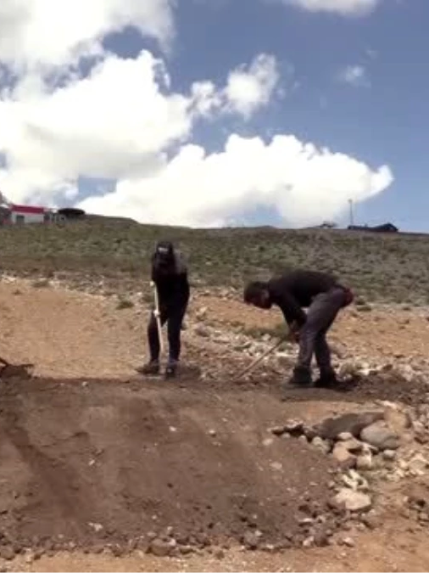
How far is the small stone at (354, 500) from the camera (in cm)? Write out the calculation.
Opposite edges: (334, 496), (371, 505)
True size: about 33.0 cm
Apparent size = sqrt((371 - 334)^2 + (505 - 496)^2) = 38 px
Focal length: about 920 px
Depth = focal length * true size / apparent size = 920 * 33.0 / 38 = 798.9 cm
